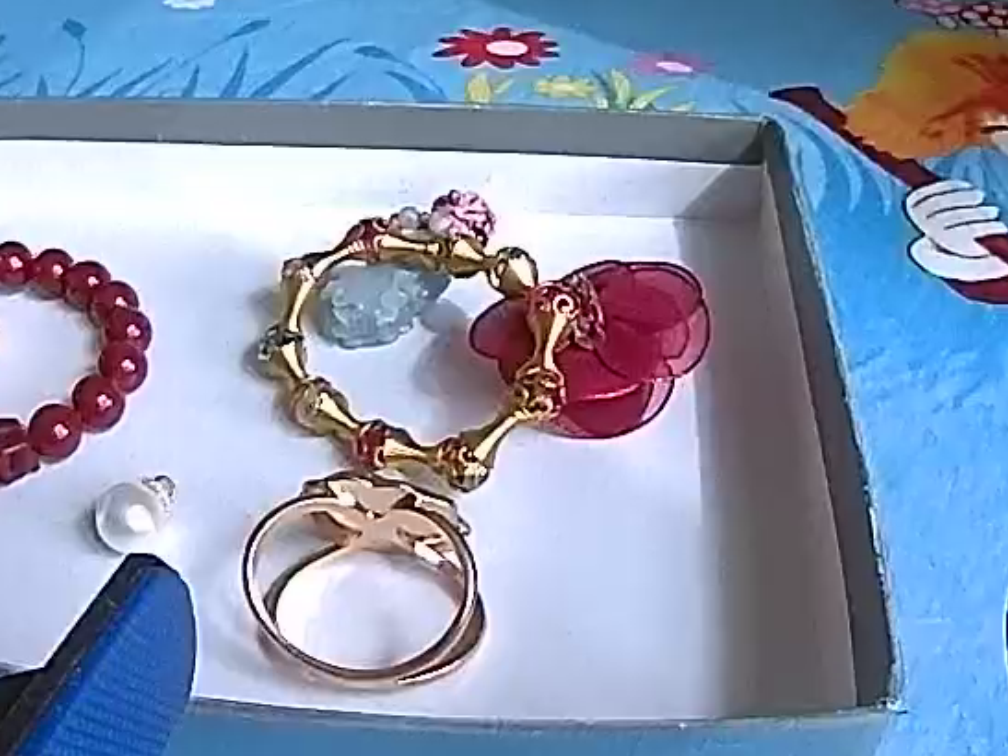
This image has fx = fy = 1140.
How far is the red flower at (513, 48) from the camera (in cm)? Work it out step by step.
Actual span: about 4.2 cm
Opposite edges: (435, 48), (557, 48)
Span in pixels = 557 - 435 = 122 px
Depth = focal length * actual span / span in pixels = 1140 * 4.2 / 122 = 39.2 cm
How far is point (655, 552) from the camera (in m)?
0.212
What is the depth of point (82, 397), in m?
0.222
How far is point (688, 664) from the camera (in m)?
0.191
